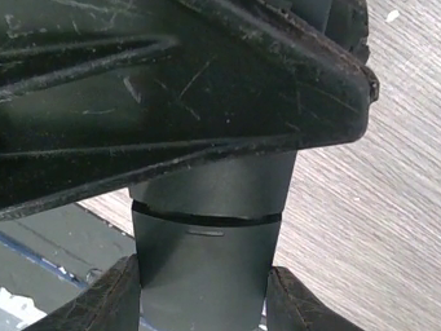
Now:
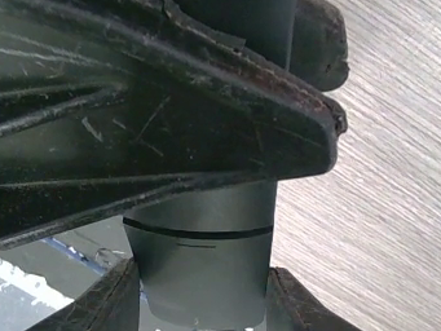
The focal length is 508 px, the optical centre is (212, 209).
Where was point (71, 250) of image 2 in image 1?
[61, 270]
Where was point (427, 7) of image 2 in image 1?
[424, 32]
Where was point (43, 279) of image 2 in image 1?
[30, 301]
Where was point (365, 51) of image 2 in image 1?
hidden
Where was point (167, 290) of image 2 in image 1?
moved
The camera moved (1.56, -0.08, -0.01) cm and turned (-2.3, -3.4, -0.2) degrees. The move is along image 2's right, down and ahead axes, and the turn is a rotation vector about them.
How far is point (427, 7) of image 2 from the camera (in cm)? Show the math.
In image 1: (424, 32)
Lens distortion: small
Without the rotation = (424, 32) rotated by (2.3, 3.4, 0.2) degrees = (465, 4)
Shift in x = 465 - 427 = 38 px
Pixels from centre = 465 - 212 = 253 px
Depth = (focal length × move right - pixels from centre × move ahead) / shift = (508 × 1.56 - 253 × (-0.01)) / 38 = (792.48 - (-2.53)) / 38 = 795.01 / 38 = 20.9 cm
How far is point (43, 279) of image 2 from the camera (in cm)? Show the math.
In image 1: (30, 301)
Lens distortion: small
Without the rotation = (30, 301) rotated by (2.3, 3.4, 0.2) degrees = (64, 278)
Shift in x = 64 - 43 = 21 px
Pixels from centre = 64 - 212 = -148 px
Depth = (focal length × move right - pixels from centre × move ahead) / shift = (508 × 1.56 - (-148) × (-0.01)) / 21 = (792.48 - 1.48) / 21 = 791 / 21 = 37.7 cm
